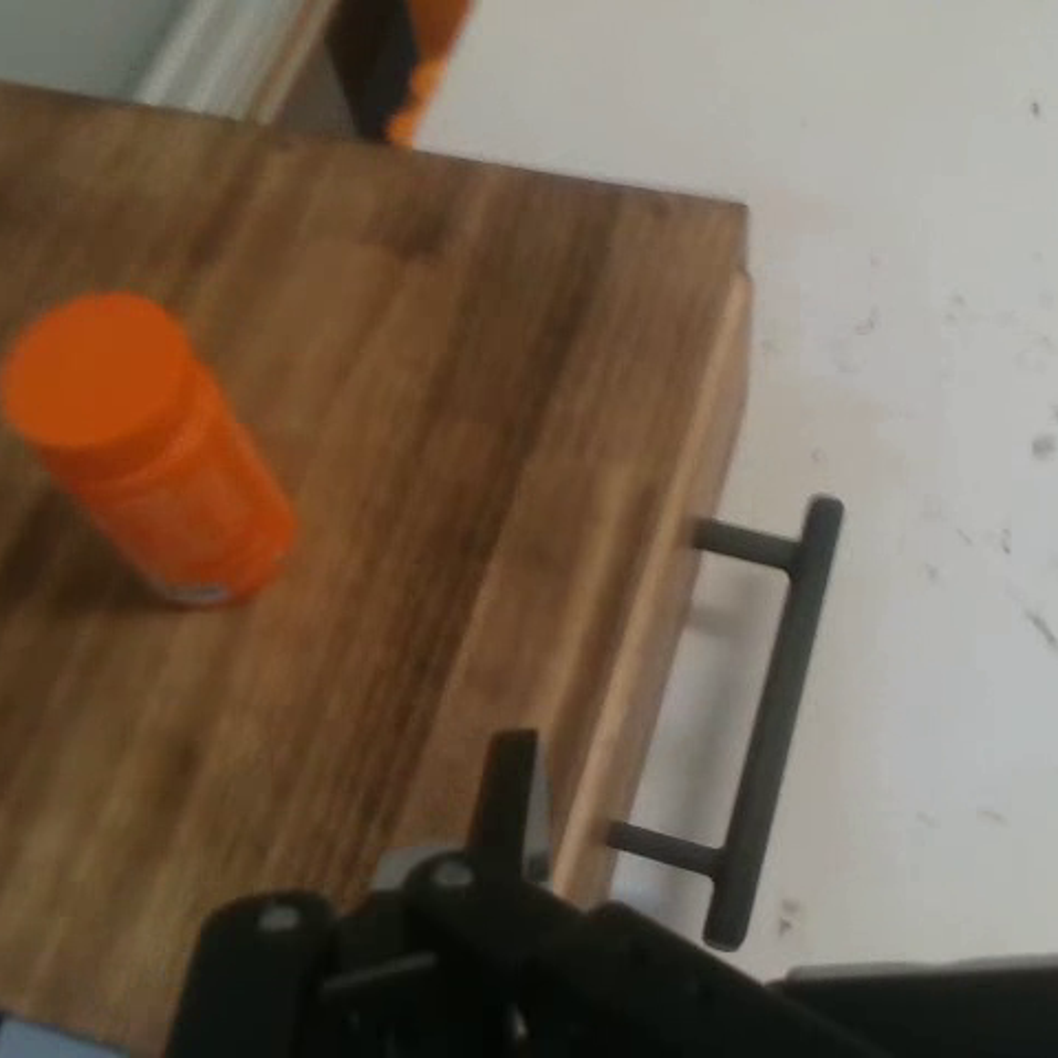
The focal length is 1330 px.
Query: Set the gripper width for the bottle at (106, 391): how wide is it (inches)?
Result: ~1.9 inches.
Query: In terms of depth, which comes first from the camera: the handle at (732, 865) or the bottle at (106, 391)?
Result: The bottle.
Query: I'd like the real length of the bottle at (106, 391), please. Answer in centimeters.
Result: ~11.2 centimeters.
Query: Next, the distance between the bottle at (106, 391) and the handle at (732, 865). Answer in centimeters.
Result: ~26.2 centimeters.
